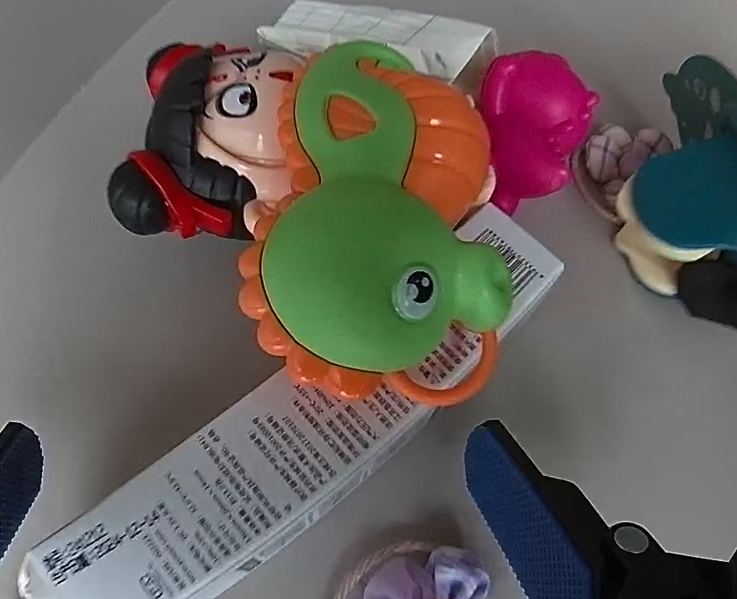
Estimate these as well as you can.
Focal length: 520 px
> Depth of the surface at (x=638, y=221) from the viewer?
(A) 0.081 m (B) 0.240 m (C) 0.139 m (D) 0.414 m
C
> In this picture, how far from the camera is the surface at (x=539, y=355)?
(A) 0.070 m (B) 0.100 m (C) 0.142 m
C
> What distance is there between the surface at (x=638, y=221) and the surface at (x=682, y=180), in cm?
2.0 cm
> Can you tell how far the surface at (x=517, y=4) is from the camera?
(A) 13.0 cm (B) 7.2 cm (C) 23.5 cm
C
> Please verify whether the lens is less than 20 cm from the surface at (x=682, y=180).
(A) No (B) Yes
B
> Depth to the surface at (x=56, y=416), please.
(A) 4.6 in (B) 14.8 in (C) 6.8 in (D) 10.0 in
A
